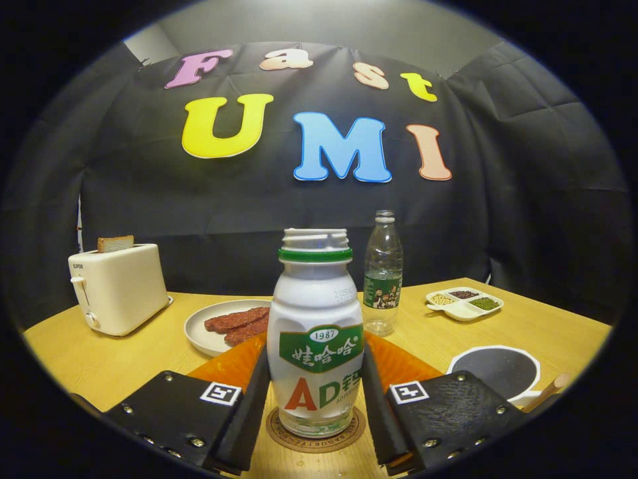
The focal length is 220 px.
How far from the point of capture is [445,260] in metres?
0.762

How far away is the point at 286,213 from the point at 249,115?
42.1cm

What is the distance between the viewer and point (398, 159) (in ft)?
2.352

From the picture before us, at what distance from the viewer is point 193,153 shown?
562mm

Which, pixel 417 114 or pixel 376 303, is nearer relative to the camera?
pixel 376 303

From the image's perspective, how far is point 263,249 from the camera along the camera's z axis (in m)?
0.629

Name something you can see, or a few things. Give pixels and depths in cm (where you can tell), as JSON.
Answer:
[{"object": "round cork coaster", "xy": [317, 444]}, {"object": "desk", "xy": [107, 359]}, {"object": "orange mat", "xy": [399, 362], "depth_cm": 9.1}, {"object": "white milk-drink bottle", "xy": [316, 332], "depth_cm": 9.4}]

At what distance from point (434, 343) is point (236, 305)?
1.061 ft

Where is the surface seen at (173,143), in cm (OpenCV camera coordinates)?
(-48.3, -37.3, 53.7)

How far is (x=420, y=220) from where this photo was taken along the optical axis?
73.9cm

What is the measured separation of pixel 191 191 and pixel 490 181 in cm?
117.8

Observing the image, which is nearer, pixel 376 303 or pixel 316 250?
pixel 316 250

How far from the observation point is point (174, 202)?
0.557 metres

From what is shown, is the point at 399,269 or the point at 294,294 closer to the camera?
the point at 294,294

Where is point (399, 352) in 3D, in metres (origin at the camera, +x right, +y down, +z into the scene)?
(0.046, 0.073, 0.102)

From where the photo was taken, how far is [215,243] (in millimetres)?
599

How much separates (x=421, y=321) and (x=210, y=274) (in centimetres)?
57.9

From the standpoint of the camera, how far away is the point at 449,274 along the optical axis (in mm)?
766
